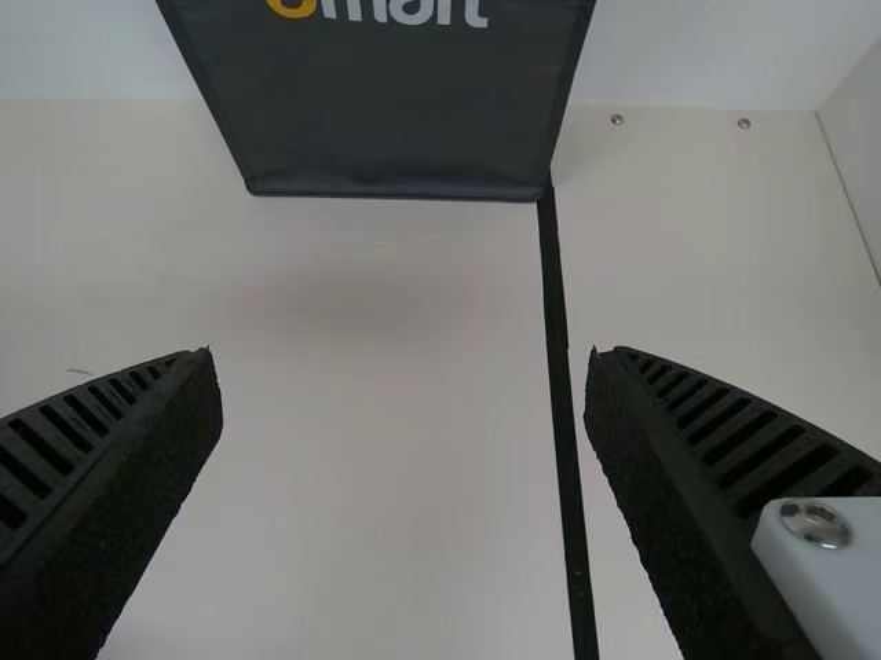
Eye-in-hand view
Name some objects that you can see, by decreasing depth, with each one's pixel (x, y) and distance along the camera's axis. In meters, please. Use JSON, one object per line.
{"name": "black fabric bag", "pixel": [457, 99], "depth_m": 0.439}
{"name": "black strap", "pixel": [581, 607], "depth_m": 0.392}

